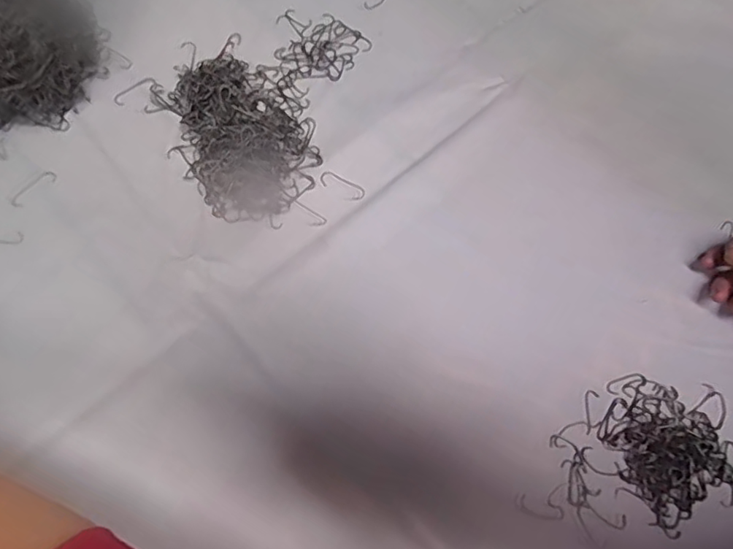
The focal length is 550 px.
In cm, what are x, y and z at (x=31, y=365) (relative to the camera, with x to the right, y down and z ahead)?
(-28.3, 7.7, 46.0)

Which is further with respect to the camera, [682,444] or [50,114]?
[50,114]

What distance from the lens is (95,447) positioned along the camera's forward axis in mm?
430

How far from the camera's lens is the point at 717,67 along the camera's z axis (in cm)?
59.5

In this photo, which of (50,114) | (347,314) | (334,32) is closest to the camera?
(347,314)

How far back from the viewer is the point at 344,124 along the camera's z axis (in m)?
0.56

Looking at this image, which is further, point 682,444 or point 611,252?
point 611,252

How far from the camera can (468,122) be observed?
1.836ft

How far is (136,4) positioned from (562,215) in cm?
51.5

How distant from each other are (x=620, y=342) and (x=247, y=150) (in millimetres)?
382

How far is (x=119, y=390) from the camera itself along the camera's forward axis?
0.45 meters

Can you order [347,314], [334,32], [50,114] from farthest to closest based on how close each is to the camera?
[334,32] → [50,114] → [347,314]

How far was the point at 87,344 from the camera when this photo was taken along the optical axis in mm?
468

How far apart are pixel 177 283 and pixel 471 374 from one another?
273 millimetres

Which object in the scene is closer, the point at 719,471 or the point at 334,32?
the point at 719,471

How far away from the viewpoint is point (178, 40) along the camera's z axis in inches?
23.03

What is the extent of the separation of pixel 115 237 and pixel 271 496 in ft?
0.90

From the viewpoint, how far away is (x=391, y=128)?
0.56 metres

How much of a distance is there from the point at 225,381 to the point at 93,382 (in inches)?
4.30

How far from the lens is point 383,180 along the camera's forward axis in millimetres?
533

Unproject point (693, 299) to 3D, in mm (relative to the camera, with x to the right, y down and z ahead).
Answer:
(297, 23, 494)

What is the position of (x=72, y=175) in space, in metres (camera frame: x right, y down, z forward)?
(-0.285, -0.096, 0.529)

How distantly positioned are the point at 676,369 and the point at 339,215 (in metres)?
0.33
